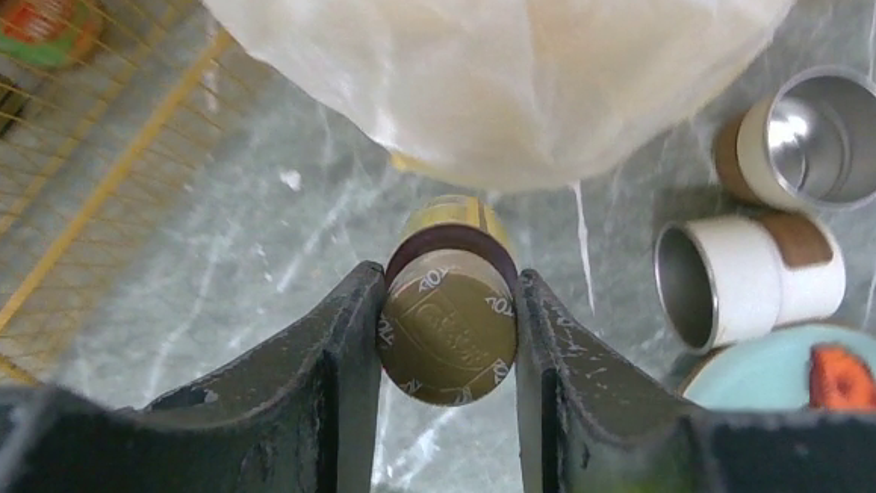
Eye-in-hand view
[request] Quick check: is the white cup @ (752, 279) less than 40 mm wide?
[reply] No
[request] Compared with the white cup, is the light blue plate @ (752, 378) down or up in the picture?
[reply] Down
